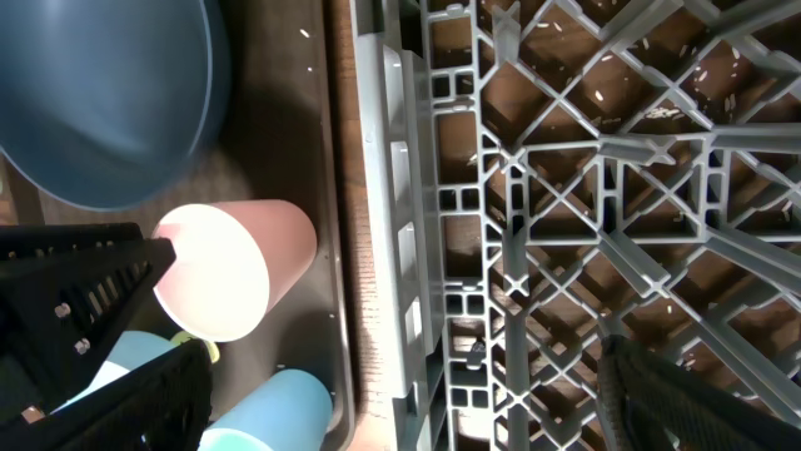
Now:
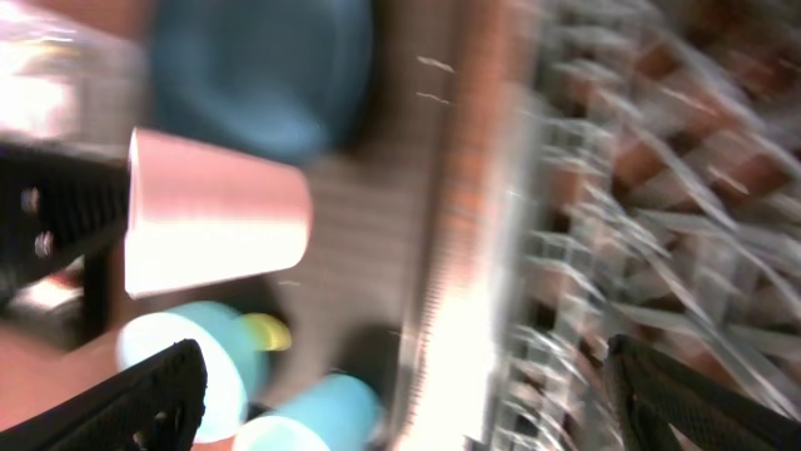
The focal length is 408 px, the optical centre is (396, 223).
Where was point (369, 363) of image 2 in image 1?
[313, 353]
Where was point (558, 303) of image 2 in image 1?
[481, 251]
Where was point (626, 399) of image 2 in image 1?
on the gripper
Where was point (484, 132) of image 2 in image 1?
hidden
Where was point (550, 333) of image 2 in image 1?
[480, 284]
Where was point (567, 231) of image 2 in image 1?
[475, 177]
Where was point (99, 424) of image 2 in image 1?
on the gripper
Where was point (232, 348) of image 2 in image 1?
hidden
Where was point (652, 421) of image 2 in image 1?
on the gripper
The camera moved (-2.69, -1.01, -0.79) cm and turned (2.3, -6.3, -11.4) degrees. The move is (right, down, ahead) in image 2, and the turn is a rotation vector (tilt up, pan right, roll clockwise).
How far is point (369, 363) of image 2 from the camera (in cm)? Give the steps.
Match in image 1: (313, 353)
Lens distortion: small
With the camera's turn undone = (313, 353) rotated by (-2.3, 6.3, 11.4) degrees = (332, 354)
Disparity in x = 332 - 369 = -37 px
Pixels from centre = 332 - 396 = -64 px
Depth = (focal length * move right - pixels from centre * move ahead) / disparity = (408 * (-2.69) - (-64) * (-0.79)) / (-37) = (-1097.52 - 50.56) / (-37) = -1148.08 / (-37) = 31.0 cm
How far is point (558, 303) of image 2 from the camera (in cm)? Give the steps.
Match in image 1: (481, 251)
Lens distortion: small
With the camera's turn undone = (481, 251) rotated by (-2.3, 6.3, 11.4) degrees = (520, 290)
Disparity in x = 520 - 558 = -38 px
Pixels from centre = 520 - 396 = 124 px
Depth = (focal length * move right - pixels from centre * move ahead) / disparity = (408 * (-2.69) - 124 * (-0.79)) / (-38) = (-1097.52 - (-97.96)) / (-38) = -999.56 / (-38) = 26.3 cm
